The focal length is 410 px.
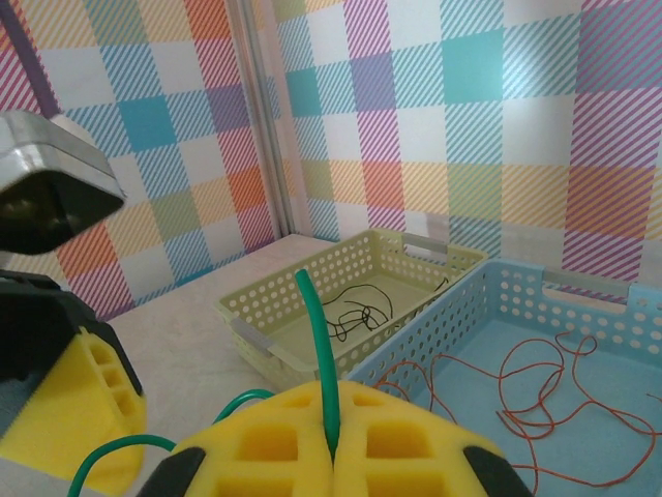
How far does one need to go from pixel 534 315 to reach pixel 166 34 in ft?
2.463

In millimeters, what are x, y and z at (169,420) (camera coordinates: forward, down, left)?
(439, 186, 171)

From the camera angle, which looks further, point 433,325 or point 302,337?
point 302,337

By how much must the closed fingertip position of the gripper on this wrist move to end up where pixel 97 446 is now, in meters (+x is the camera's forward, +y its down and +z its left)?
(0.065, 0.042, 0.091)

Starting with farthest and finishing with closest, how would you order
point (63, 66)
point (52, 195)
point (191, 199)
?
point (191, 199) → point (63, 66) → point (52, 195)

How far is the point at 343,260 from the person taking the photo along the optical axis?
0.622 meters

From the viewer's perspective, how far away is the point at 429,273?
58.5 centimetres

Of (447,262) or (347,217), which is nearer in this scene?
(447,262)

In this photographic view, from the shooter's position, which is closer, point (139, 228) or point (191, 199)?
point (139, 228)

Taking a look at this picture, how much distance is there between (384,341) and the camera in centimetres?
40.6

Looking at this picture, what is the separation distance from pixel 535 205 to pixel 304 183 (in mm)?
482

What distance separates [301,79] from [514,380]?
0.645 m

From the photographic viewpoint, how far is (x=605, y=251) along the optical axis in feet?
1.716

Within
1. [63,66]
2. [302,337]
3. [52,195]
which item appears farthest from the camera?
[63,66]

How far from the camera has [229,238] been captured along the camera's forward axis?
2.938 feet

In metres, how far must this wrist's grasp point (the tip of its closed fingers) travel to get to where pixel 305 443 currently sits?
0.027

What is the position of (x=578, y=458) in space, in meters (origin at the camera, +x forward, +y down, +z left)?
(0.323, 0.167, -0.203)

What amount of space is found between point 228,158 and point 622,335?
2.409ft

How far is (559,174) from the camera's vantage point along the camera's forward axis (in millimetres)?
530

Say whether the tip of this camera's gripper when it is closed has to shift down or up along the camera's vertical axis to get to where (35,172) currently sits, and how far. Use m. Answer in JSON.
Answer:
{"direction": "up", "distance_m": 0.059}

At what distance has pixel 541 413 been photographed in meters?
0.368

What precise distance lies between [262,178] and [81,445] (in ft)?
2.660

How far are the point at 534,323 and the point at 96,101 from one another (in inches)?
28.81

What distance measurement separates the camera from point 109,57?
66.9 cm

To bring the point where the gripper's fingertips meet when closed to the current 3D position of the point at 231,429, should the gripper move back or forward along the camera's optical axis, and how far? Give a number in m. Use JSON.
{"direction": "back", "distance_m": 0.023}

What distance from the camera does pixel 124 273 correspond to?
747 mm

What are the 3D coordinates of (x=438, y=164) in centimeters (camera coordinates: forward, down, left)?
(64.9, -13.7, -17.9)
